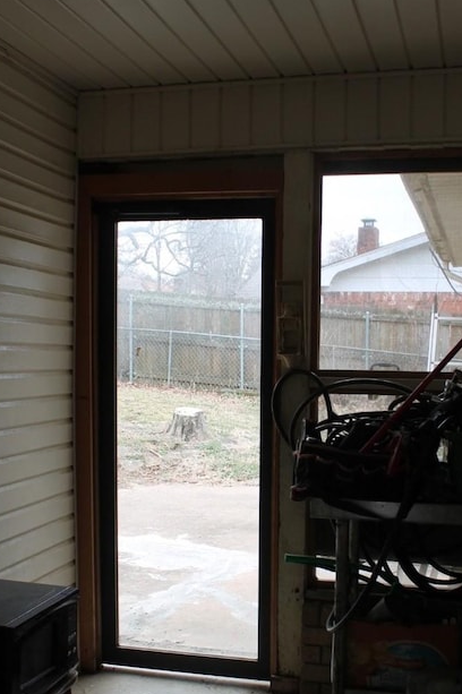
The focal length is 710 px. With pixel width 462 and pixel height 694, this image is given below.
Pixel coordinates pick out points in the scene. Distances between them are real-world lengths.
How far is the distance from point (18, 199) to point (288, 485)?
178 centimetres

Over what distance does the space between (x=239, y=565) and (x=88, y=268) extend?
66.5 inches

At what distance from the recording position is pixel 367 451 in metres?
2.60

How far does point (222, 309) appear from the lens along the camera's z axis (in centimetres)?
353

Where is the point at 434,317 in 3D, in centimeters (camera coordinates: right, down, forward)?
(94, -13, 323)

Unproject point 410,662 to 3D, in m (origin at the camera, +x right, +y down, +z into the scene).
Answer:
(0.75, 1.32, 2.85)

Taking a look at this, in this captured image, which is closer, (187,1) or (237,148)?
(187,1)

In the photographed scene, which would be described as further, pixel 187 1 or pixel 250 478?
pixel 250 478

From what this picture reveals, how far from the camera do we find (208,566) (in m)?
3.61

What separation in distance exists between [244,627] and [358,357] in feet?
5.03

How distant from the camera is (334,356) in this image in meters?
3.34

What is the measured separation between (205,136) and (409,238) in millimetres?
1093

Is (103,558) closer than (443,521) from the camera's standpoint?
No

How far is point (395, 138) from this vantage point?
10.6 feet

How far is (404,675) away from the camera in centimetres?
285

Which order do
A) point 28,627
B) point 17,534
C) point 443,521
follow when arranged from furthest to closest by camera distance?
point 17,534 → point 443,521 → point 28,627

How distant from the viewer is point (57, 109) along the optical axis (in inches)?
138

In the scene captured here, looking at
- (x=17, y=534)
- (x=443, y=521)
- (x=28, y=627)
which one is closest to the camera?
(x=28, y=627)

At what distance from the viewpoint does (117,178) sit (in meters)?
3.59

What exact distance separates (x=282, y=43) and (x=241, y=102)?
0.47m

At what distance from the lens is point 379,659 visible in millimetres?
2886

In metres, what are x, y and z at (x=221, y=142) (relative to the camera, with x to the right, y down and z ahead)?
(-0.04, -0.98, 3.46)

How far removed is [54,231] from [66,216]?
14 centimetres
